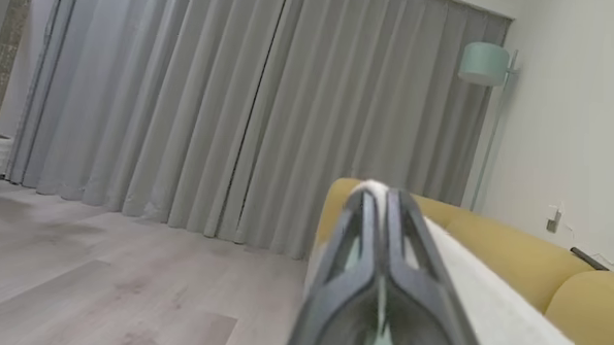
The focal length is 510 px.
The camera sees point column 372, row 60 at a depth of 3.5 m.
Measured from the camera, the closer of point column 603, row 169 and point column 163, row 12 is point column 603, row 169.
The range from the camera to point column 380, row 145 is 3.5 m.
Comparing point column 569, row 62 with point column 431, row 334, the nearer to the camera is point column 431, row 334.
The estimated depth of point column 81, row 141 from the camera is 3.5 m.
